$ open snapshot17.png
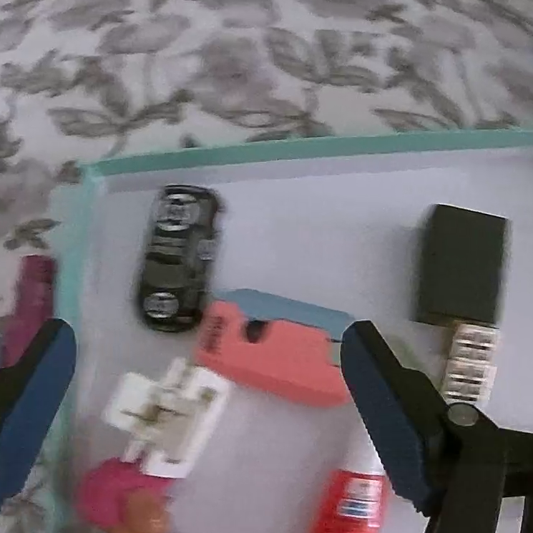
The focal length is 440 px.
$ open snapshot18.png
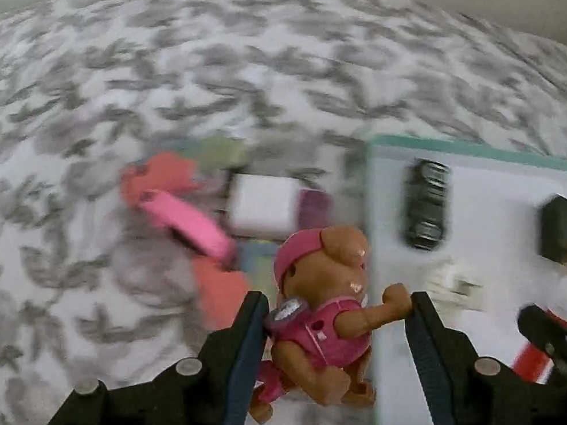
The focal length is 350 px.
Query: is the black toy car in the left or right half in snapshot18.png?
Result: Right.
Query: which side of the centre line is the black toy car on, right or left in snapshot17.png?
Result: Left.
